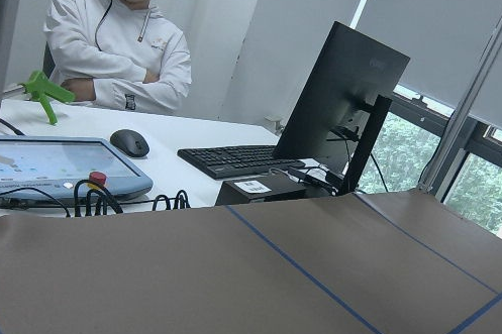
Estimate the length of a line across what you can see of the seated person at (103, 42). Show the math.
Physical size ≈ 45.1 cm
Edge pixels: (52, 56), (173, 24)
Size in pixels = sqrt((173 - 52)^2 + (56 - 24)^2) = 125 px
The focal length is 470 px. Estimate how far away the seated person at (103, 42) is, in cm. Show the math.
Depth = focal length * physical size / size in pixels = 470 * 45.1 / 125 = 169.6 cm
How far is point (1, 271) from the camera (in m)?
0.463
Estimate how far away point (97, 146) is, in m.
1.002
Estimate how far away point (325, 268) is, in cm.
73.8
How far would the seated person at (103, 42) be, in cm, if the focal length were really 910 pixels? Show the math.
Depth = focal length * physical size / size in pixels = 910 * 45.1 / 125 = 328.3 cm
